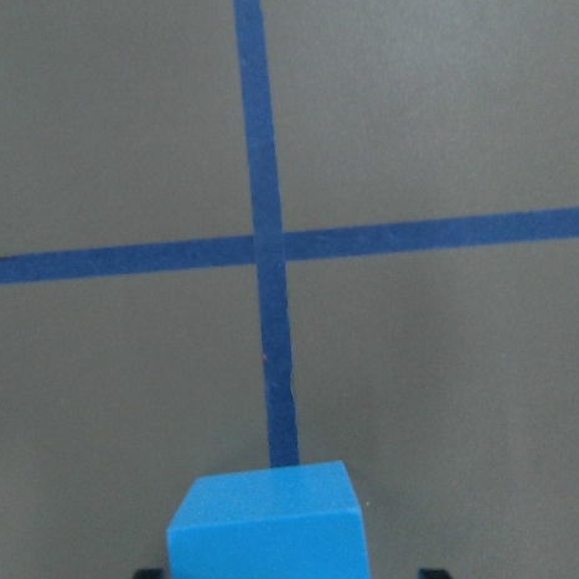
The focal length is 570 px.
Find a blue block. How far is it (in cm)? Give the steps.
Position in the image: (279, 522)
Edges: (172, 520), (362, 520)
Apparent size = 362 - 172 = 190 px
True size ≈ 4.8 cm
Distance = focal length × true size / apparent size = 570 × 4.8 / 190 = 14.4 cm
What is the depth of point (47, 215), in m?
0.205
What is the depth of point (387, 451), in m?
0.193
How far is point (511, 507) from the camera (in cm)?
18.9
